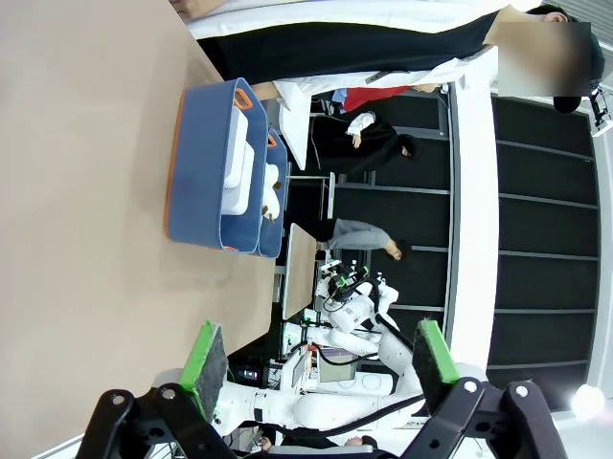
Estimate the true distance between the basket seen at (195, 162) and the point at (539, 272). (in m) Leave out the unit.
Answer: 4.73
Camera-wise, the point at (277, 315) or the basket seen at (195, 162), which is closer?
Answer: basket seen at (195, 162)
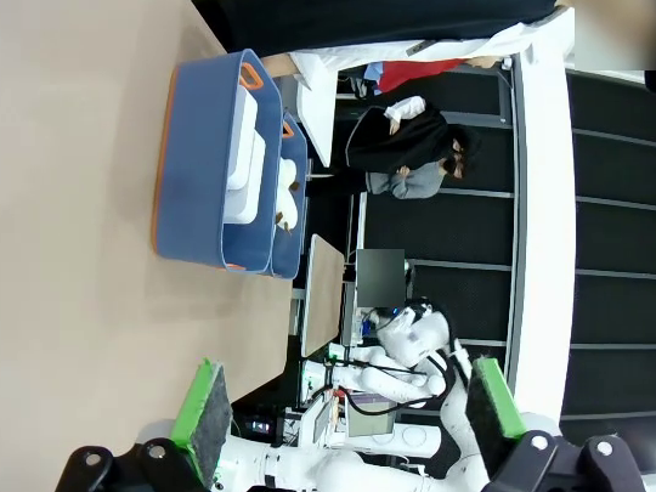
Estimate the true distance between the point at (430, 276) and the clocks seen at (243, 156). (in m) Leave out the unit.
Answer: 3.95
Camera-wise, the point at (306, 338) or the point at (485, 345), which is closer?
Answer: point at (306, 338)
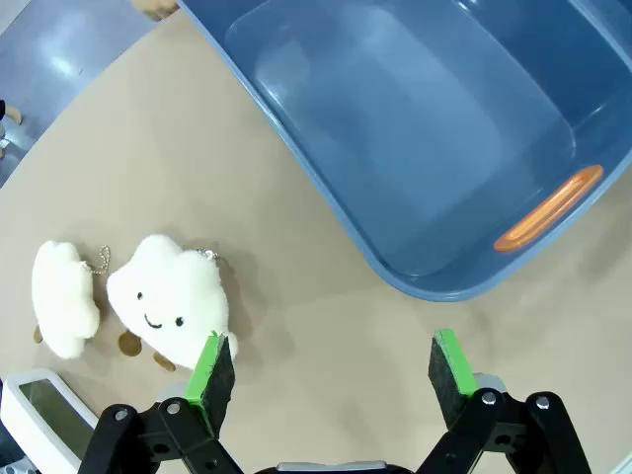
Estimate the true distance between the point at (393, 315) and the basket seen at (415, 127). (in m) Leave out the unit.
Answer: 0.13
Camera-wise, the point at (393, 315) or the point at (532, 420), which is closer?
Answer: point at (532, 420)
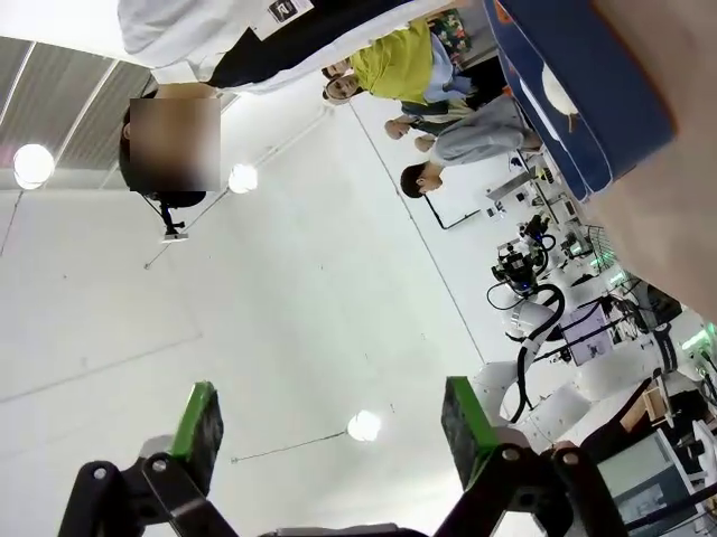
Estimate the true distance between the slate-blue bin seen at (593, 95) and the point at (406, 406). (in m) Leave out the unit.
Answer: 4.95
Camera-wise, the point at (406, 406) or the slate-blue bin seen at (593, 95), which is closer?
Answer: slate-blue bin seen at (593, 95)
